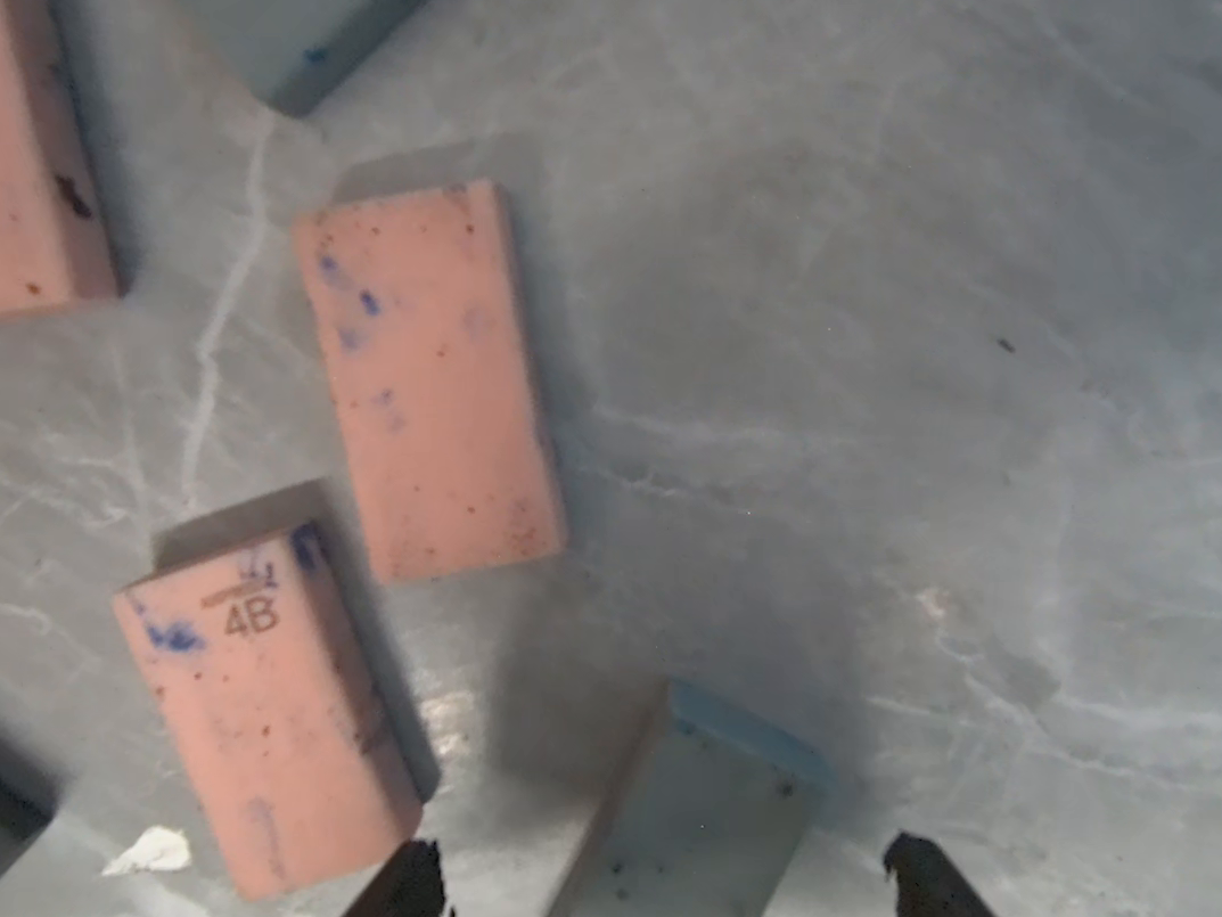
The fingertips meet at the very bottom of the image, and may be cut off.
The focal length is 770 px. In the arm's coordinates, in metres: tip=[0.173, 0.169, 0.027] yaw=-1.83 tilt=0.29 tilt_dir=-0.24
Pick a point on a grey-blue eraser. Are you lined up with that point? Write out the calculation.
Grey-blue eraser: pixel (678, 874)
Where the gripper would land: (674, 830)
Error right in the image ≈ 0.001 m
Error up in the image ≈ -0.007 m
Image right, in the arm's axes = (cos(yaw), sin(yaw)) = (cos(-1.83), sin(-1.83)) = (-0.256, -0.967)
Image up, in the arm's axes = (-sin(yaw), cos(yaw)) = (0.967, -0.256)
Move = error right * image right + error up * image up = 0.001 * (-0.256, -0.967) + (-0.007) * (0.967, -0.256) = (-0.007, 0.001) m
Goal = tip + move = (0.173, 0.169) + (-0.007, 0.001) = (0.166, 0.170) m
Length of the move = sqrt((-0.007)^2 + 0.001^2) = 0.007 m
Lined up (within 0.02 m)? 0.007 < 0.02, so yes
